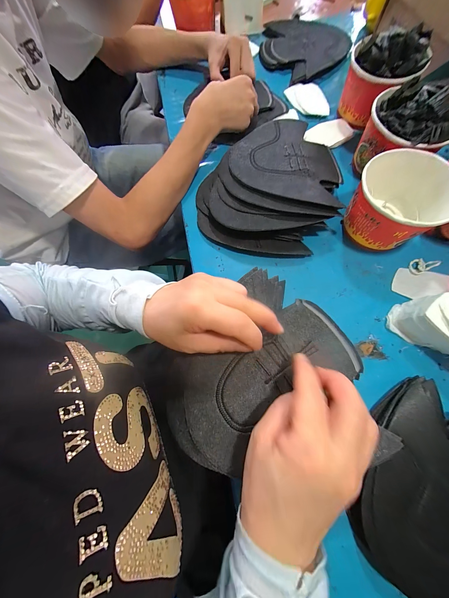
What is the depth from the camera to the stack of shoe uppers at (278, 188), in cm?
34.7
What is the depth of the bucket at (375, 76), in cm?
37.3
